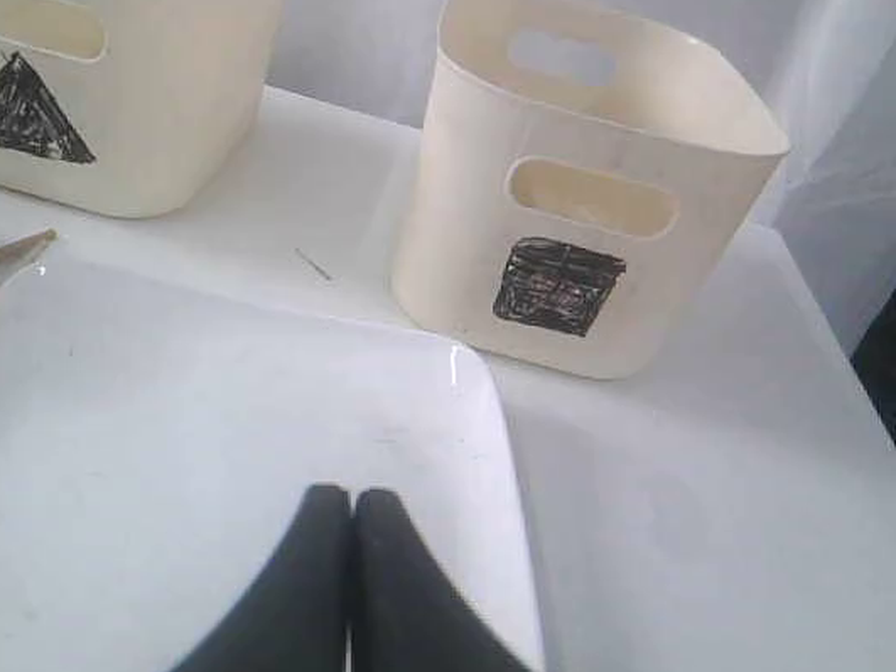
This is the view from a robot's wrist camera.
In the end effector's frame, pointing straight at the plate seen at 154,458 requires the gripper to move down.
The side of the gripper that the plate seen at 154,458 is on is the left.
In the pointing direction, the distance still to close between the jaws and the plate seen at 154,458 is 5.8 inches.
